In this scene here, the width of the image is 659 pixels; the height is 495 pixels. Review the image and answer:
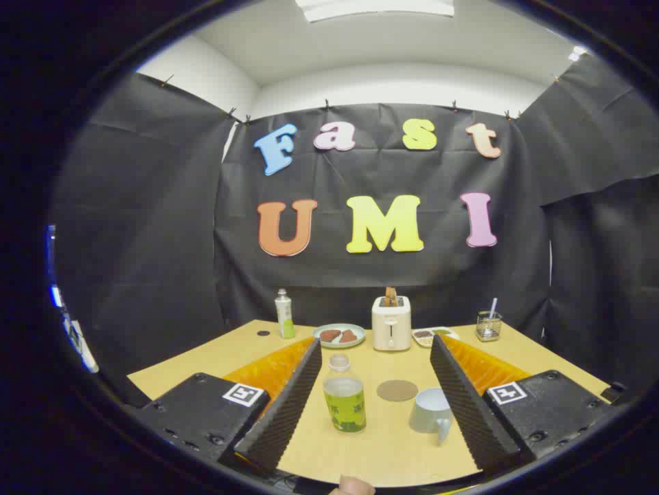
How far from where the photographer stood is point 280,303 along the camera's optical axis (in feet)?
2.593

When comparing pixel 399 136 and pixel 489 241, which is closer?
pixel 489 241

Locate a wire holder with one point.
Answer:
(489,325)

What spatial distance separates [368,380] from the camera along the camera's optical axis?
1.467ft

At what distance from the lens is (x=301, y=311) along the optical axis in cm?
101.1

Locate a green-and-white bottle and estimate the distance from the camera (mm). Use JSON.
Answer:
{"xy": [285, 315], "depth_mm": 790}

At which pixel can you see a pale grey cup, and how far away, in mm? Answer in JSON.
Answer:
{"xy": [432, 412], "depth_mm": 215}

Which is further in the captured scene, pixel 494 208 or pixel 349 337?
pixel 494 208

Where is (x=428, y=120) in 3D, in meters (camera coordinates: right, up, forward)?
(0.517, 0.861, 0.988)

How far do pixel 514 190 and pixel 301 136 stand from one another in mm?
1240

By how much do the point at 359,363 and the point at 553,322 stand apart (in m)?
1.025

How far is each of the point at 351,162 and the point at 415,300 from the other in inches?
33.13

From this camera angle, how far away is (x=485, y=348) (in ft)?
1.671

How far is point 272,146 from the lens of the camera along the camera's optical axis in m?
1.155

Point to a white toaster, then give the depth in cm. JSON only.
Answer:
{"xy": [390, 322], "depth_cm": 62.8}

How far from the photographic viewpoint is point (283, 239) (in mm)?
1081

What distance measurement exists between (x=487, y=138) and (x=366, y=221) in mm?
928

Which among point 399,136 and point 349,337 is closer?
point 349,337

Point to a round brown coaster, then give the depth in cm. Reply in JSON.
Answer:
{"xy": [397, 390], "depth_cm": 38.3}

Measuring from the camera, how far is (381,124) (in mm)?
1048

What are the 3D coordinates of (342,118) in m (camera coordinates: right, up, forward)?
(0.026, 0.874, 1.104)

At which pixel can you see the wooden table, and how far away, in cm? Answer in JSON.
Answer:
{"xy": [221, 354], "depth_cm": 55.4}

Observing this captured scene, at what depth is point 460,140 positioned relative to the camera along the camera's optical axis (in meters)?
0.930
